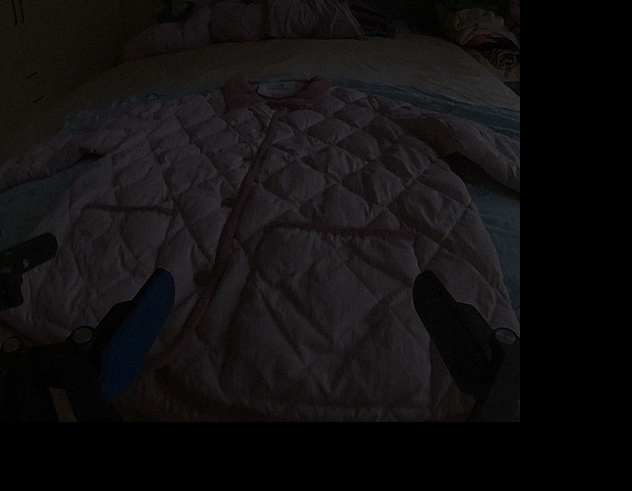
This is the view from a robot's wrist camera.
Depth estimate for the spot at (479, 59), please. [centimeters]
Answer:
107.6
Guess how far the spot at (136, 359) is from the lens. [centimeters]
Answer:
8.2
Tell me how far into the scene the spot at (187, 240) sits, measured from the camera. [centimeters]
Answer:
30.6
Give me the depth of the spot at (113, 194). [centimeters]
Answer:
39.0
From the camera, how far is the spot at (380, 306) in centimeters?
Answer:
20.4
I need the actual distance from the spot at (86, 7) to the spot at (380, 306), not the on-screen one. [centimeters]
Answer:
295.1
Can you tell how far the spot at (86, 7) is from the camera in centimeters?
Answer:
180.3
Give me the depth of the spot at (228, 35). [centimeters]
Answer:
138.6
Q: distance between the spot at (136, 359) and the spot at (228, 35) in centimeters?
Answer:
164.3
